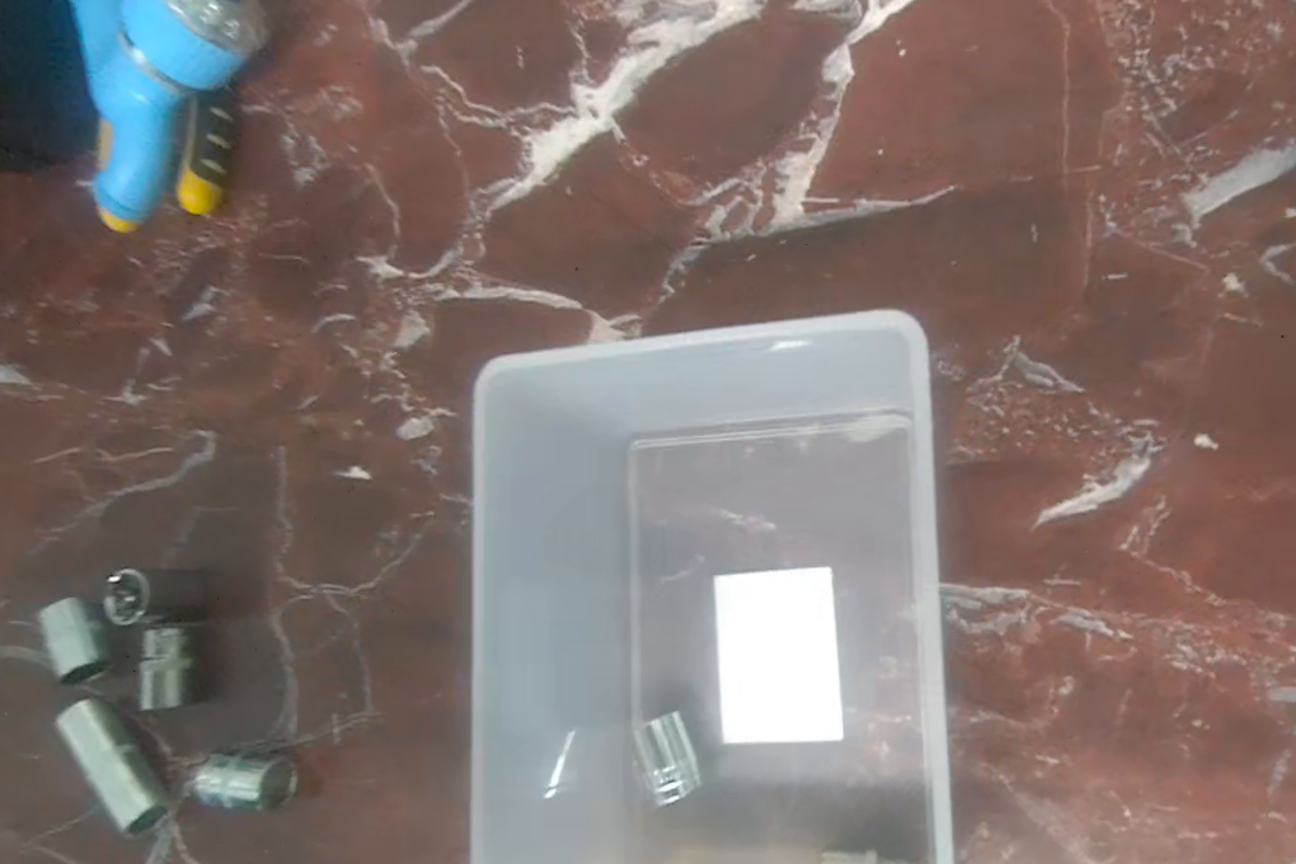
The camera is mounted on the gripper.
> How far is the white label located at (781, 652) away from the translucent storage box located at (706, 477)?
5.4 cm.
> The white label located at (781, 652): how wide?
3.5 cm.
